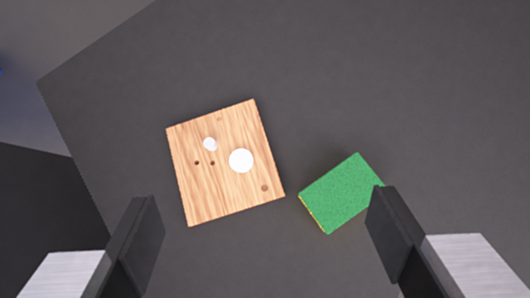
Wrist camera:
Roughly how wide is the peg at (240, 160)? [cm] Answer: approx. 4 cm
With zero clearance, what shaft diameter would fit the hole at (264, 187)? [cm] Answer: approx. 1 cm
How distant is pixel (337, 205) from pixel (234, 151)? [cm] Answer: approx. 17 cm
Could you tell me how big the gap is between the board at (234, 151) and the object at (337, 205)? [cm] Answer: approx. 2 cm
